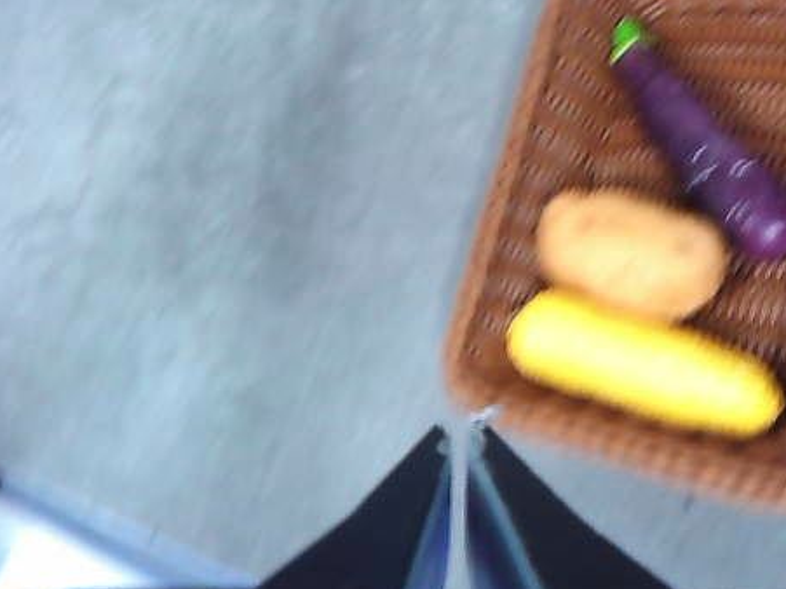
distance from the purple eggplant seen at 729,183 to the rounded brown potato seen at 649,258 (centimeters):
5.3
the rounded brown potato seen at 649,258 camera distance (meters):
0.369
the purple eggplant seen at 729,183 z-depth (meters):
0.373
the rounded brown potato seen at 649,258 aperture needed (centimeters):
5.3
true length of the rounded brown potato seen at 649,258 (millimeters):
91
